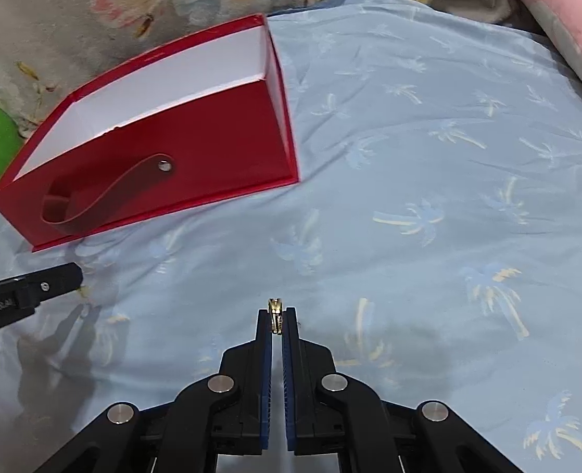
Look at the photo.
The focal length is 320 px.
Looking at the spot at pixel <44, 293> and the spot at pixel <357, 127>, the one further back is the spot at pixel <357, 127>.
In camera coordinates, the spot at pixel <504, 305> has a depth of 15.8 cm.
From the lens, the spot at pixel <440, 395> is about 13.8 cm away.
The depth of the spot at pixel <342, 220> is 22.6 cm.
